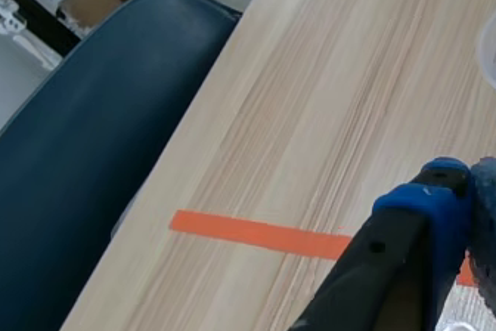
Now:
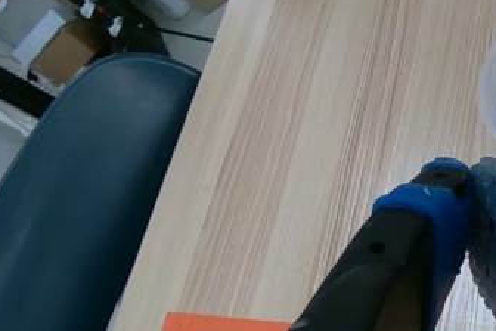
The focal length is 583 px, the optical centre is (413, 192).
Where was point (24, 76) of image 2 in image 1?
[53, 12]
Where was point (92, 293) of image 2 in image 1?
[107, 191]
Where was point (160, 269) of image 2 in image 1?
[176, 174]
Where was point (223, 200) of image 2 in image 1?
[243, 124]
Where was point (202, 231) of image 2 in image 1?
[220, 147]
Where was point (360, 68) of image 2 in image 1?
[382, 32]
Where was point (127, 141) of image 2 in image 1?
[164, 64]
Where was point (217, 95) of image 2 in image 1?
[252, 38]
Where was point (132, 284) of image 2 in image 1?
[148, 184]
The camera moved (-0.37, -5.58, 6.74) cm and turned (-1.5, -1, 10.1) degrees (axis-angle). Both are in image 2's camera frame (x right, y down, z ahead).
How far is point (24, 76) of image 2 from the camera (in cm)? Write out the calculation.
In image 1: (53, 12)
Lens distortion: too large to triangulate
Estimated depth: about 168.7 cm
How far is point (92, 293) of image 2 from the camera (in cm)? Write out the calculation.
In image 1: (107, 191)
Lens distortion: small
Corrected for the turn = (107, 191) rotated by (1.5, 1, -10.1) degrees = (123, 228)
Parallax in y = 228 - 293 = -65 px
Pixels from centre = 228 - 192 = 36 px
Depth = (focal length * move down - pixels from centre * move ahead) / parallax = (583 * (-5.58) - 36 * 6.74) / (-65) = (-3253.14 - 242.64) / (-65) = -3495.78 / (-65) = 53.8 cm
